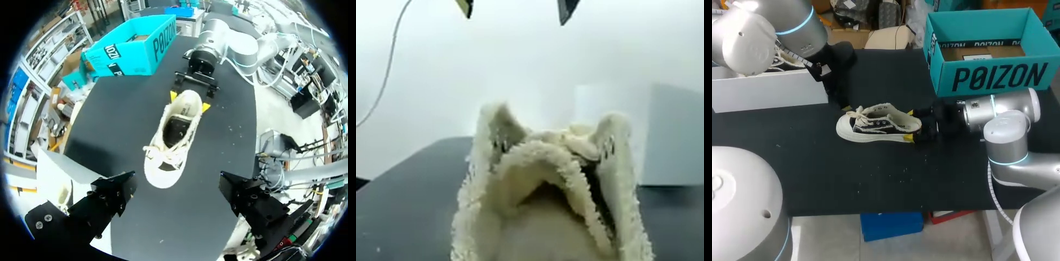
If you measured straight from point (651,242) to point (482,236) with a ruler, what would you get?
Between point (651,242) and point (482,236), the distance is 0.157 meters.
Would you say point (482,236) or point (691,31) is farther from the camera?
Of the pair point (482,236) and point (691,31), the one farther out is point (691,31).
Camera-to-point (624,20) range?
From where the picture was taken, point (624,20) is about 1.134 meters away.
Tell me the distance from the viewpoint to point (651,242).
Measured from the camera, point (651,242) is 0.194 meters away.
